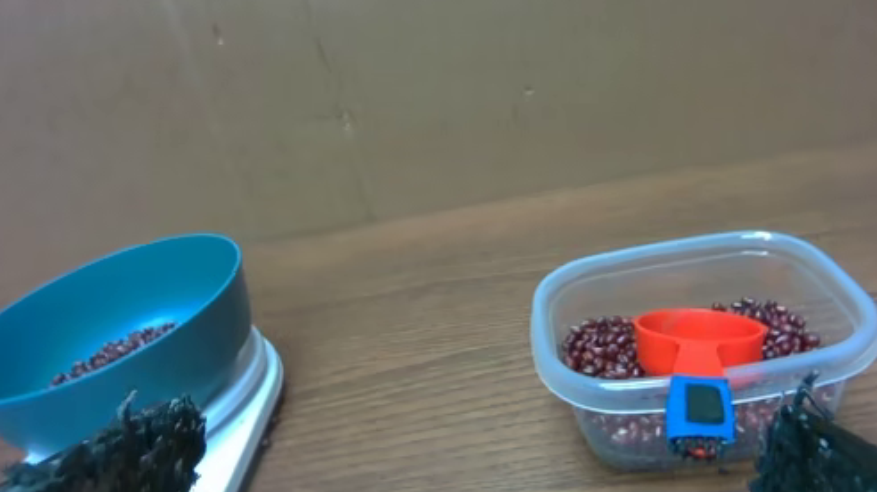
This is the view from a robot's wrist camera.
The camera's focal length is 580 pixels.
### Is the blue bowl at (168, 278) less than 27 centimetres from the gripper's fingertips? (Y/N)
N

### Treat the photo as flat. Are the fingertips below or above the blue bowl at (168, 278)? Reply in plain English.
In the photo, the fingertips are below the blue bowl at (168, 278).

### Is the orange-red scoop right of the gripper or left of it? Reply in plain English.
Right for the orange-red scoop.

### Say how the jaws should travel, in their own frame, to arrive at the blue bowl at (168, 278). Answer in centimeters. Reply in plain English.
You'd move 24 centimetres left, 15 centimetres down and 30 centimetres forward.

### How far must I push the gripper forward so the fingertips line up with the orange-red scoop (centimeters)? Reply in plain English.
It's 14 centimetres.

